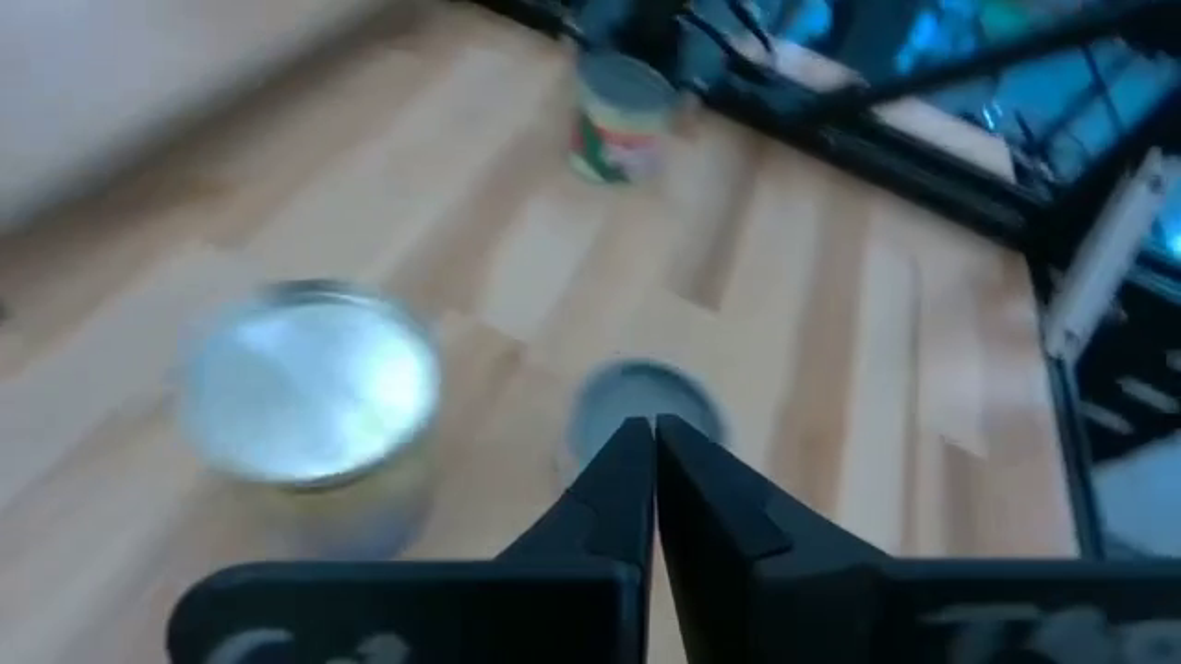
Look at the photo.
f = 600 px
Would you mind estimating how wide the can at column 624, row 91 is, in cm?
Something like 6.0 centimeters.
